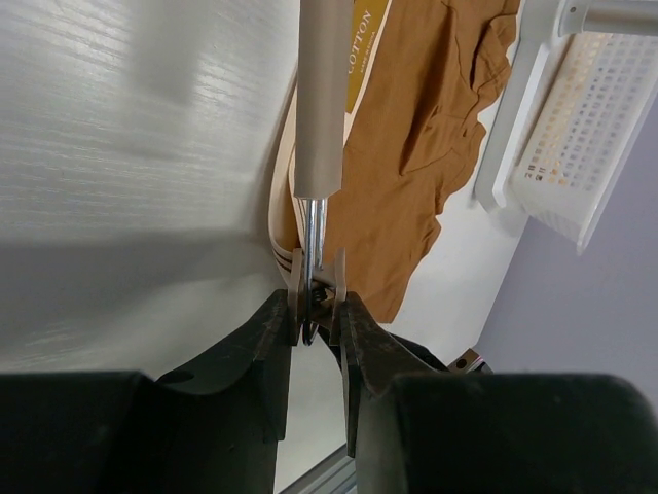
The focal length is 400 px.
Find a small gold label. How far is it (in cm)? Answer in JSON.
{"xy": [362, 25], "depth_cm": 18.5}
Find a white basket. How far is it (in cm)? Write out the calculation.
Pixel: (601, 95)
Edge pixels: (542, 111), (628, 150)
Span in the image = sqrt((628 - 542)^2 + (150 - 111)^2) = 94 px
Physical span: about 11.4 cm
Depth = focal length * physical span / span in the image = 400 * 11.4 / 94 = 48.5 cm
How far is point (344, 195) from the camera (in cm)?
22.7
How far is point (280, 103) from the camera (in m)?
0.170
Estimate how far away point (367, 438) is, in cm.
3.0
